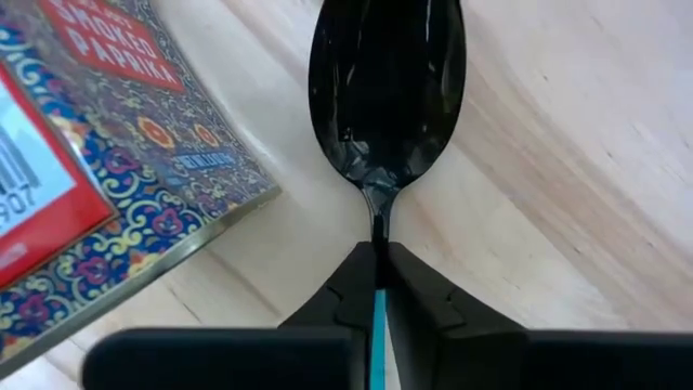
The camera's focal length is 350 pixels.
Depth estimate for the red patterned paprika packet at (x=99, y=163), please.
[A] 1.3 centimeters [B] 2.5 centimeters [C] 4.9 centimeters
Answer: C
Checking: how far is the red patterned paprika packet at (x=99, y=163) from the black bowl at (x=387, y=87)?
[A] 14.1 centimeters [B] 7.4 centimeters [C] 26.8 centimeters [D] 3.9 centimeters
Answer: B
Let me check the distance from pixel (x=629, y=60) to pixel (x=298, y=121).
[A] 18.3 centimeters [B] 3.2 centimeters [C] 5.8 centimeters [D] 10.3 centimeters
Answer: D
Assess if the black bowl at (x=387, y=87) is at a larger distance from the camera than pixel (x=96, y=323).
[A] Yes [B] No
Answer: B
Please report the distance between the lens and pixel (x=627, y=57).
[A] 10.5 centimeters [B] 5.4 centimeters
Answer: A
What distance separates pixel (x=113, y=298) from the camera?
[A] 5.1 centimeters [B] 3.5 centimeters
Answer: A
Pixel (x=498, y=191) to pixel (x=627, y=57), how far?
[A] 2.7 centimeters [B] 5.4 centimeters
Answer: B
